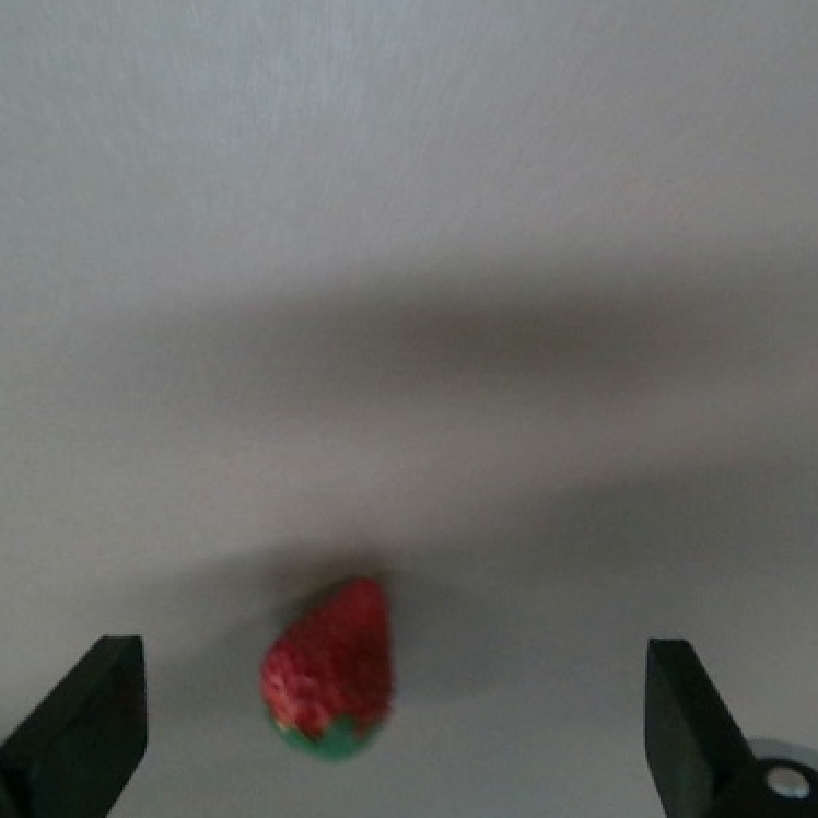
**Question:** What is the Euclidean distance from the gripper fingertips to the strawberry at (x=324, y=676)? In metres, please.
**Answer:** Approximately 0.024 m.

